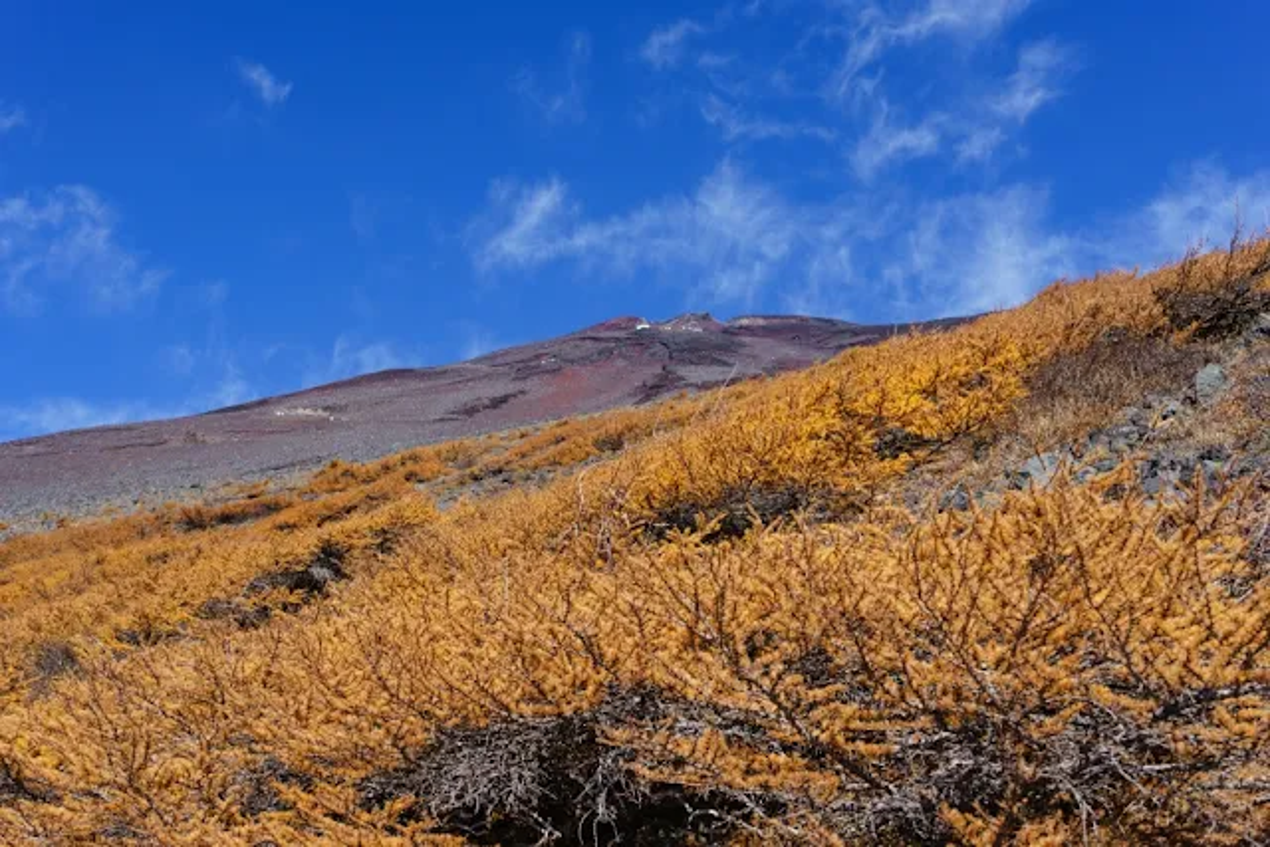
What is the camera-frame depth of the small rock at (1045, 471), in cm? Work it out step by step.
Opposite edges: (1015, 484), (1069, 452)
True size parallel to the image plane ≈ 39.1 cm
Apparent size = √((1069 − 1015)² + (484 − 452)²) = 63 px
Focal length ≈ 820 px
Depth = focal length × true size ÷ apparent size = 820 × 39.1 ÷ 63 = 508.9 cm
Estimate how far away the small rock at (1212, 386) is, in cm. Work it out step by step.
Opposite edges: (1209, 363), (1209, 402)
True size parallel to the image plane ≈ 28.1 cm
Apparent size = 402 − 363 = 39 px
Depth = focal length × true size ÷ apparent size = 820 × 28.1 ÷ 39 = 590.8 cm
